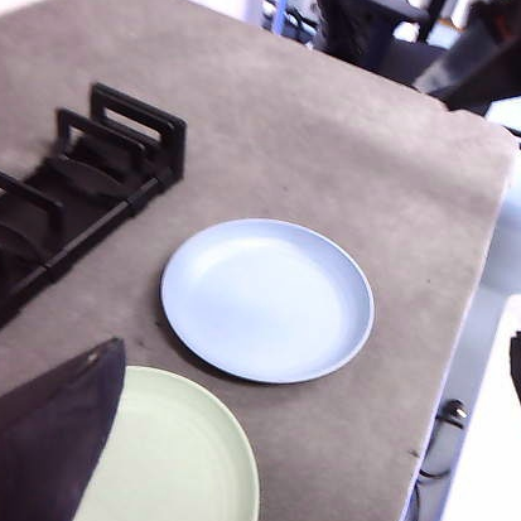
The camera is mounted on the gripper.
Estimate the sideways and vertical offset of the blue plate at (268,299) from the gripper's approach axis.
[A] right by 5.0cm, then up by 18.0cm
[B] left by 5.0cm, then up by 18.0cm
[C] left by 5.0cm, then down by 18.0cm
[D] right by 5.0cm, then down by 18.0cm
[C]
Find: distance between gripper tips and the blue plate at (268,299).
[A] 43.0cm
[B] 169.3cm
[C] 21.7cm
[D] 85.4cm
[A]
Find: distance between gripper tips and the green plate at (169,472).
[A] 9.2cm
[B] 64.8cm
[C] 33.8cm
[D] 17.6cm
[C]
